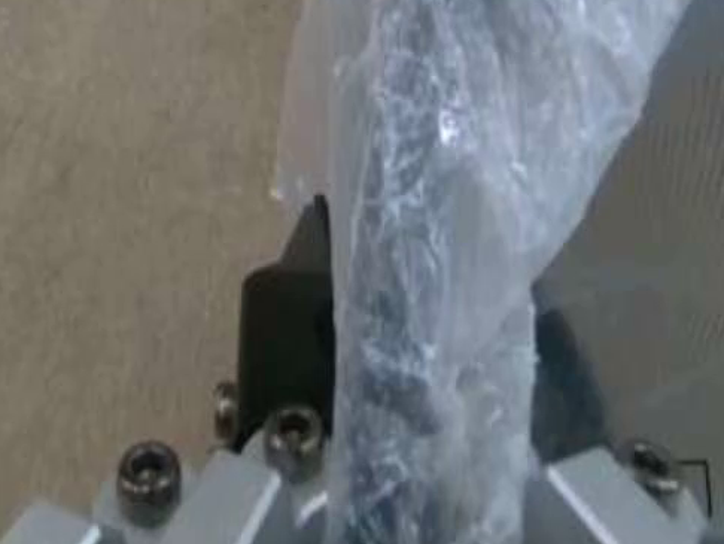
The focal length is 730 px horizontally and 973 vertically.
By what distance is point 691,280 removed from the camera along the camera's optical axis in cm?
26.3

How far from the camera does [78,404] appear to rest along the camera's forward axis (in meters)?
0.398

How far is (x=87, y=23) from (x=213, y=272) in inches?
6.26

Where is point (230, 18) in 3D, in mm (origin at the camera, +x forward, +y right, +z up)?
(491, -91, 131)

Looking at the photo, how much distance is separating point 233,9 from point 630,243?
12.51 inches

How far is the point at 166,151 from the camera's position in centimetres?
45.2

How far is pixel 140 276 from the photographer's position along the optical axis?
0.426m

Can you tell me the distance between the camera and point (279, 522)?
9.1cm

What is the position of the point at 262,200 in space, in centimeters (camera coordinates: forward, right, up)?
(45.7, -6.3, 3.4)

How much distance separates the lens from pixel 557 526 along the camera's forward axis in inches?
3.60

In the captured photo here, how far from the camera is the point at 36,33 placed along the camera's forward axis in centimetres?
45.8

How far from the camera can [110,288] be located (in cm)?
42.0

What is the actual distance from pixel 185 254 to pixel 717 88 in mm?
297

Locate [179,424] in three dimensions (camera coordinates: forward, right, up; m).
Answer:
(0.409, -0.105, -0.065)

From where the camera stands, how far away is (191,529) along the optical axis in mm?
83
